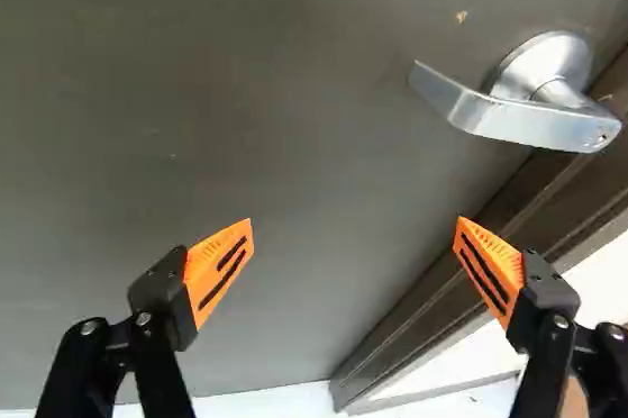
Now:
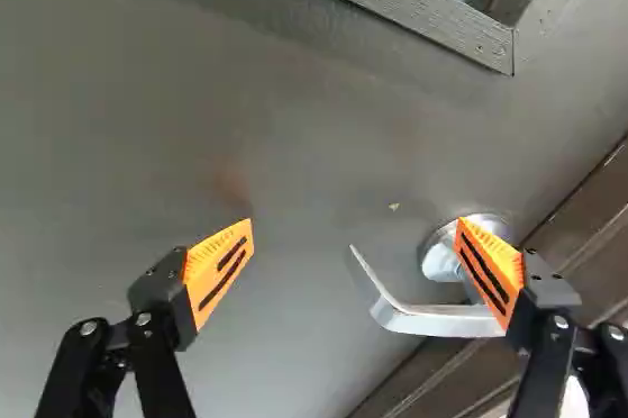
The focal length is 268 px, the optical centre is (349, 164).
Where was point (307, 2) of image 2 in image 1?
out of view
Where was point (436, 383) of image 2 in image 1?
hidden
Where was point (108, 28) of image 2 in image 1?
out of view
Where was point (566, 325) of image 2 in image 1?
on the gripper
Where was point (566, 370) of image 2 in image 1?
on the gripper
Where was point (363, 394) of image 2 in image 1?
[413, 282]
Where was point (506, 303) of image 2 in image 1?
on the gripper
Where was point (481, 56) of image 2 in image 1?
out of view
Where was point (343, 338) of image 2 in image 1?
[397, 211]
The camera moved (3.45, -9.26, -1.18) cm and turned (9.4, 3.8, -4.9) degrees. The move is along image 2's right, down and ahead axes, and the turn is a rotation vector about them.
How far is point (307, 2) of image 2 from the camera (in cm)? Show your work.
In image 1: out of view, so can't triangulate
Depth ≈ 12.5 cm
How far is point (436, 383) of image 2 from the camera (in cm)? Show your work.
In image 1: hidden, so can't triangulate
Depth ≈ 32.7 cm
